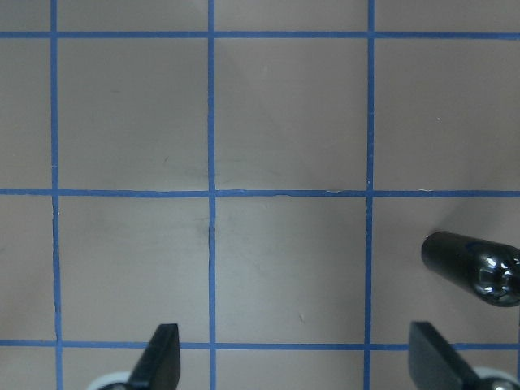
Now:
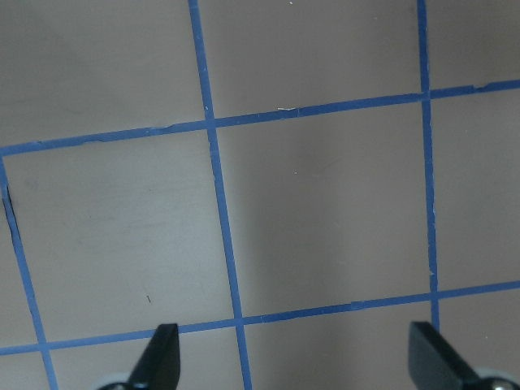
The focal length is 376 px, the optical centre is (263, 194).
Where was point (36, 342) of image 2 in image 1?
[208, 341]
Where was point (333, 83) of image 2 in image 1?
[462, 176]
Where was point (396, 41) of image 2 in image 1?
[510, 153]
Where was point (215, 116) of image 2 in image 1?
[374, 189]
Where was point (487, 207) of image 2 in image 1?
out of view
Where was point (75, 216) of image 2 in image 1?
[259, 247]
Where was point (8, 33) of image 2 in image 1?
[240, 114]
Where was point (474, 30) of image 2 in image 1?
out of view
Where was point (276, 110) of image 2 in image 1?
[418, 190]
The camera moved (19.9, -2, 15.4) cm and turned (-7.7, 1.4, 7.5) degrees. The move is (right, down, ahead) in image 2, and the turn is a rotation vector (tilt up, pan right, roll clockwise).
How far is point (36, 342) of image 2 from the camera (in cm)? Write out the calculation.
Same point in image 1: (208, 341)
Lens distortion: small
With the camera's turn undone = (208, 341) rotated by (7.7, -1.4, -7.5) degrees = (217, 292)
Disparity in x = 217 - 36 = 181 px
Pixels from centre = 217 - 263 = -46 px
Depth = (focal length * move right - pixels from centre * move ahead) / disparity = (376 * 19.9 - (-46) * 15.4) / 181 = (7482.4 - (-708.4)) / 181 = 8190.8 / 181 = 45.3 cm
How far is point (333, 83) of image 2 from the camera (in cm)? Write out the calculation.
Same point in image 1: (462, 176)
Lens distortion: small
With the camera's turn undone = (462, 176) rotated by (7.7, -1.4, -7.5) degrees = (447, 100)
Disparity in x = 447 - 333 = 114 px
Pixels from centre = 447 - 263 = 184 px
Depth = (focal length * move right - pixels from centre * move ahead) / disparity = (376 * 19.9 - 184 * 15.4) / 114 = (7482.4 - 2833.6) / 114 = 4648.8 / 114 = 40.8 cm
